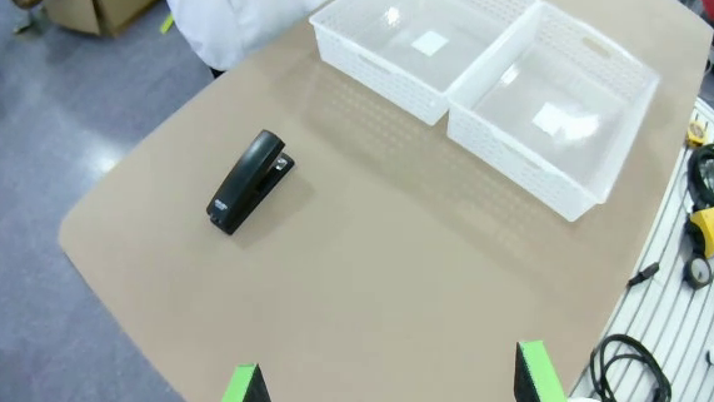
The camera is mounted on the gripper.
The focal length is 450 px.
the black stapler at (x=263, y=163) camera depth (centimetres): 48.5
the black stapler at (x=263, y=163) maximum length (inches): 4.6
